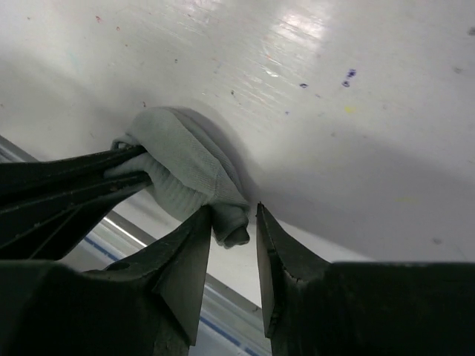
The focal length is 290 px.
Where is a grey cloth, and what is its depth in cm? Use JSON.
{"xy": [194, 176], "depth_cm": 13.2}
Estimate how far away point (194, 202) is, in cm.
14.0
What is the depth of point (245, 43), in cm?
10.8
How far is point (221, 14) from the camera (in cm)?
10.6
